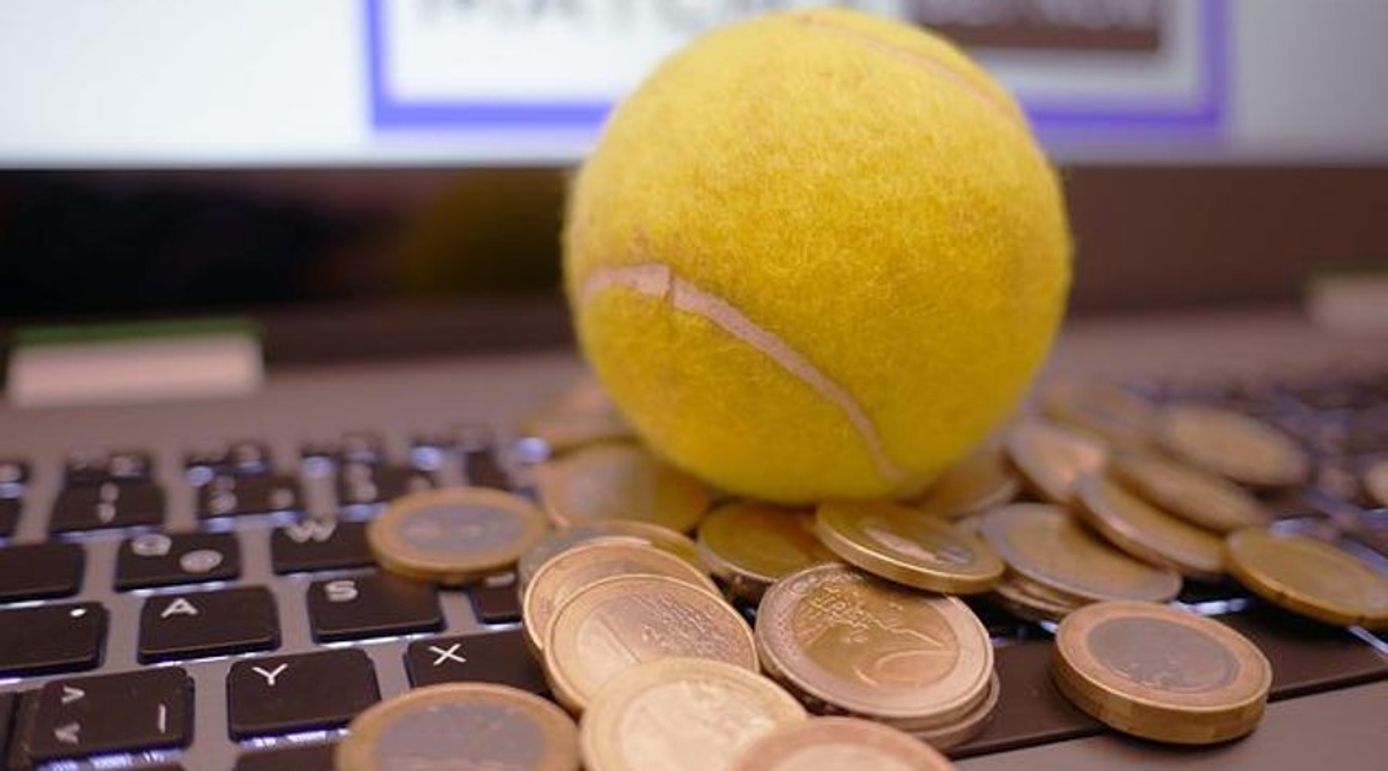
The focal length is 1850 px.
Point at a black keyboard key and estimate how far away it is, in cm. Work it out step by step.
Location: (111, 714)
Edge pixels: (25, 730), (192, 700)
Apparent size = sqrt((192 - 25)^2 + (730 - 700)^2) = 170 px
Physical size ≈ 1.7 cm
Depth = focal length * physical size / apparent size = 1850 * 1.7 / 170 = 18.5 cm
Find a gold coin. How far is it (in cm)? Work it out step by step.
Location: (873, 645)
Edge pixels: (759, 614), (987, 679)
Apparent size = sqrt((987 - 759)^2 + (679 - 614)^2) = 237 px
Physical size ≈ 2.5 cm
Depth = focal length * physical size / apparent size = 1850 * 2.5 / 237 = 19.5 cm
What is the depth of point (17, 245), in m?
0.276
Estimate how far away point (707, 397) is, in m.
0.218
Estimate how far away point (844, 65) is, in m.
0.218
